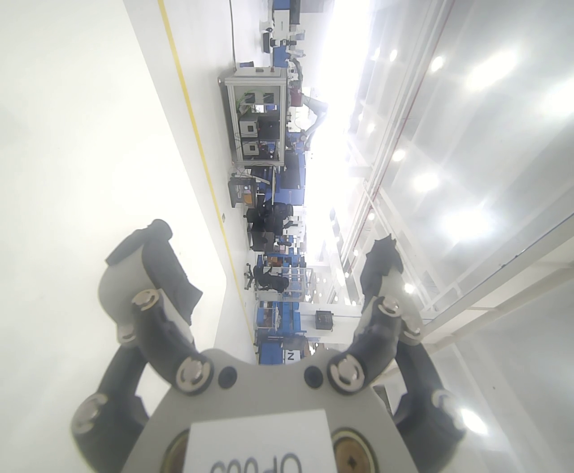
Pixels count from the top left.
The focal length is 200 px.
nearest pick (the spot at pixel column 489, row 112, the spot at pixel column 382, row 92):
spot at pixel column 489, row 112
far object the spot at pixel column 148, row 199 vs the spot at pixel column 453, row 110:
spot at pixel column 453, row 110
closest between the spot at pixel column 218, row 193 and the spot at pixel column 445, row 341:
spot at pixel column 218, row 193
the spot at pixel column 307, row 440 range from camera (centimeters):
5
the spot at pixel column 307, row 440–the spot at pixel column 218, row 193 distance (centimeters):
288
